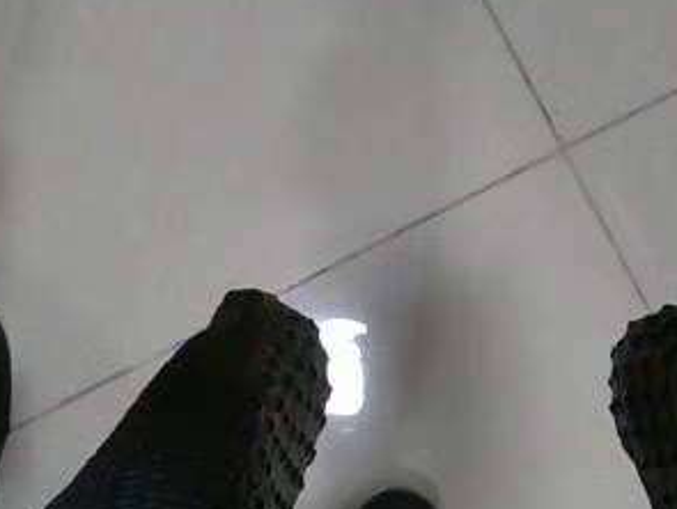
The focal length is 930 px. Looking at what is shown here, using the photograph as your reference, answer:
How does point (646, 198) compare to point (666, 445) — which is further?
point (646, 198)

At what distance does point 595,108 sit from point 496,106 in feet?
0.235

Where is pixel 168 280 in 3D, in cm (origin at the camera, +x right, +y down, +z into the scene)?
(-11.8, 1.8, 66.1)

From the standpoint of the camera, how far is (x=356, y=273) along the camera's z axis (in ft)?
2.153

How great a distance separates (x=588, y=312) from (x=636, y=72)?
17.9 cm

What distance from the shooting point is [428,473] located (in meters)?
0.641

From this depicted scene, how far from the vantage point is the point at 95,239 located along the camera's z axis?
0.664 m

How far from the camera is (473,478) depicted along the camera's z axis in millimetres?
639

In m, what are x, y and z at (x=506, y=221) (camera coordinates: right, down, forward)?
(0.119, -0.024, 0.654)

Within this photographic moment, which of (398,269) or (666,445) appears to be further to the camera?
(398,269)

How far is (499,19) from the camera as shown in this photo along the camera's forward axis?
66.6 cm

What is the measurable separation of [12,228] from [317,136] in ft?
0.731

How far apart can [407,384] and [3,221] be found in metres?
0.305

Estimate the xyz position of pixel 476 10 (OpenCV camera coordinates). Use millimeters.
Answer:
(100, -177, 667)

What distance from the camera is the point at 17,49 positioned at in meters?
0.676

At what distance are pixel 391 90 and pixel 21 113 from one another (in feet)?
0.857

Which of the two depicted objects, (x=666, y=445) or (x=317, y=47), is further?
(x=317, y=47)

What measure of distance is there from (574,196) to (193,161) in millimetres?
271

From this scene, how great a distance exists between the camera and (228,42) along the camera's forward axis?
2.207 feet

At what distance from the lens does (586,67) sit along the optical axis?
0.661 metres

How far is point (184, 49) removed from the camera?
673mm
